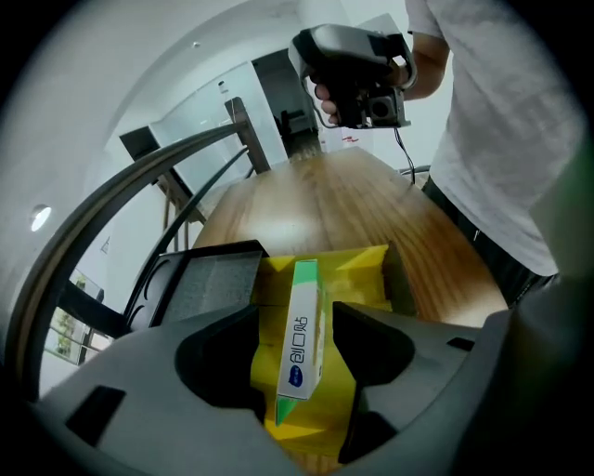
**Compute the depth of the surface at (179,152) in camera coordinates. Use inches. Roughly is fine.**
~14 in

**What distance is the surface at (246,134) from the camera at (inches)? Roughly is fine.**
~53 in

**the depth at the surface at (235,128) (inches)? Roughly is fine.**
~34 in

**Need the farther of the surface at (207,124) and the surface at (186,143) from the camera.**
the surface at (207,124)

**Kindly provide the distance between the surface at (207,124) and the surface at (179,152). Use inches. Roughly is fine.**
~169 in

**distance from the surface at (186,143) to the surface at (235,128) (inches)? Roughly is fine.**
~27 in

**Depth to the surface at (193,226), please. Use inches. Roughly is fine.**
~101 in

